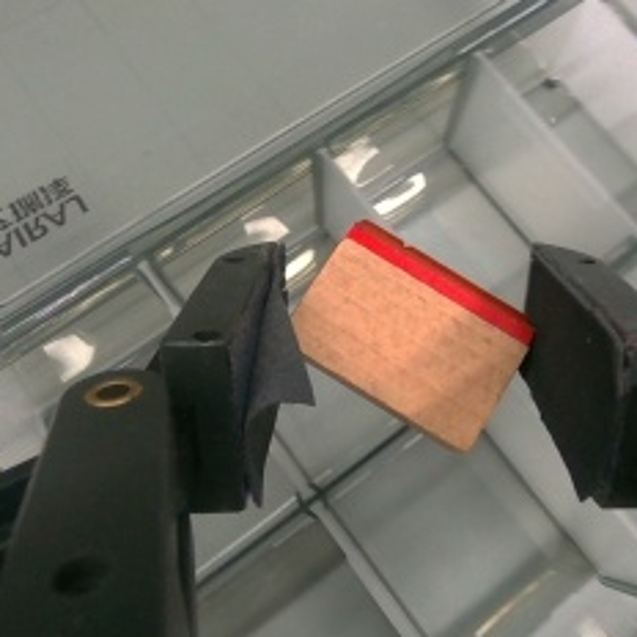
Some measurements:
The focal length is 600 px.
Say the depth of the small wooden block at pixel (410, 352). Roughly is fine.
9 cm.

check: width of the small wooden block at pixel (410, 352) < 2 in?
Yes.

